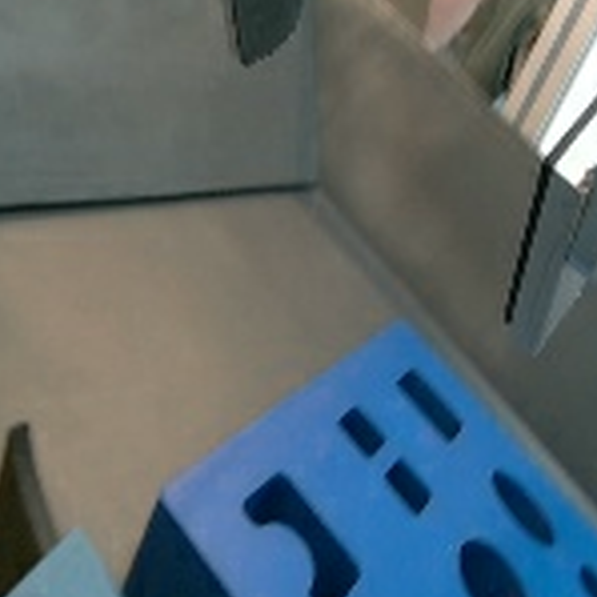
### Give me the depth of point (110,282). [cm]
39.8 cm

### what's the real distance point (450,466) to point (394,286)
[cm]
24.0 cm

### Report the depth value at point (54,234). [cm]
40.3 cm

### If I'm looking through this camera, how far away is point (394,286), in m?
0.578 m

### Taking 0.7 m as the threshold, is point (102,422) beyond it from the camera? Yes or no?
No

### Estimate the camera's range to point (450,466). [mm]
352 mm

